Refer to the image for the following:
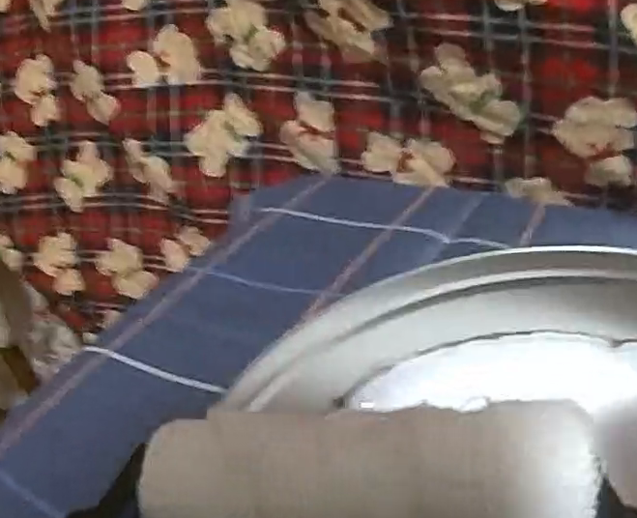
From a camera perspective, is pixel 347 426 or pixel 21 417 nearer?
pixel 347 426

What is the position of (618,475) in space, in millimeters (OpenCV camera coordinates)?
(116, 83, 197)

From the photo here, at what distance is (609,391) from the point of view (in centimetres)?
23.0

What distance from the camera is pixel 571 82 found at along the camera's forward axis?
0.36 metres

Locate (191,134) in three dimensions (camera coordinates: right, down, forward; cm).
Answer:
(-12.3, -12.1, 55.7)

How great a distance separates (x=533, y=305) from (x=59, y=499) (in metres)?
0.23

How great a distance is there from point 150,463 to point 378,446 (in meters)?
0.04

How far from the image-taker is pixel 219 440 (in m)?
0.10

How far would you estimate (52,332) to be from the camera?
80.6 cm

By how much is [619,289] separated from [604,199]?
183 millimetres

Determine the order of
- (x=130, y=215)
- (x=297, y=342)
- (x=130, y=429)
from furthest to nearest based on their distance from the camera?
(x=130, y=215) > (x=130, y=429) > (x=297, y=342)

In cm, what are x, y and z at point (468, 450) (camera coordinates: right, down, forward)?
(2.3, 3.0, 8.8)

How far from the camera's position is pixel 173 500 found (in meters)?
0.09

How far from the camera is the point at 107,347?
0.31 meters

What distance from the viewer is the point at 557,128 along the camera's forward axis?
38.7 centimetres

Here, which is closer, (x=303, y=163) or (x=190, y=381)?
(x=190, y=381)

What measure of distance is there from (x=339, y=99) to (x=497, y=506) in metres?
0.43

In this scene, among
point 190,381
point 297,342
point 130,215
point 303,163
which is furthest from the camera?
point 130,215

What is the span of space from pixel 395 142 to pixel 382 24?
0.10 meters

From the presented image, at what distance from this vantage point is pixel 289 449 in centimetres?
9.3

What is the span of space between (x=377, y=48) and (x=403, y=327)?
10.10 inches

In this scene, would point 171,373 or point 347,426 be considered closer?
point 347,426

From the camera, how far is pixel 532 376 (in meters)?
0.24
